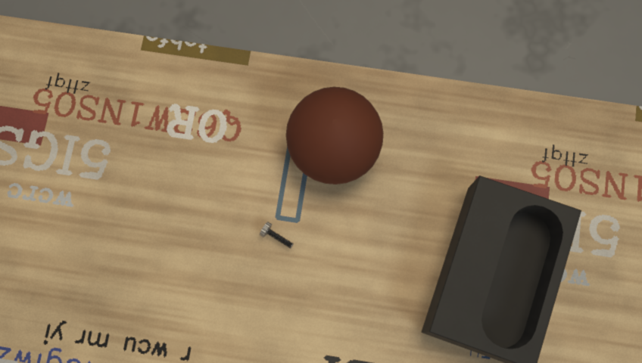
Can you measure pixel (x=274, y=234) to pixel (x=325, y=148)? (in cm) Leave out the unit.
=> 6.9
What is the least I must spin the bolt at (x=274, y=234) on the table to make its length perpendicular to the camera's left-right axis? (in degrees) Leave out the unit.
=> 55
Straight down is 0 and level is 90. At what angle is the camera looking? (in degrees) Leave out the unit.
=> 12
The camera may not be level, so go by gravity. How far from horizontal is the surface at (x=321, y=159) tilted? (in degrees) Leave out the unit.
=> 48
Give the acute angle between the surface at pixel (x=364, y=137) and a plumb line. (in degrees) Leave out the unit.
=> 52
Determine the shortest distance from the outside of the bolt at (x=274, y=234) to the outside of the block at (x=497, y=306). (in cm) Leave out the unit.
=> 8.8
